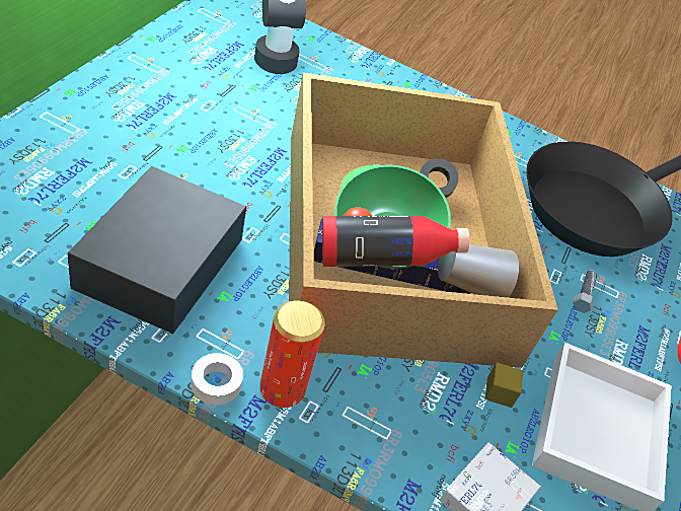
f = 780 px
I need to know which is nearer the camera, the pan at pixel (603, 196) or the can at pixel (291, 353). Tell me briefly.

The can, it seems.

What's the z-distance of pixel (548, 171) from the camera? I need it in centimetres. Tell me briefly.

It's about 127.0 centimetres away.

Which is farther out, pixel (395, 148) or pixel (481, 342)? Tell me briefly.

Pixel (395, 148) is farther.

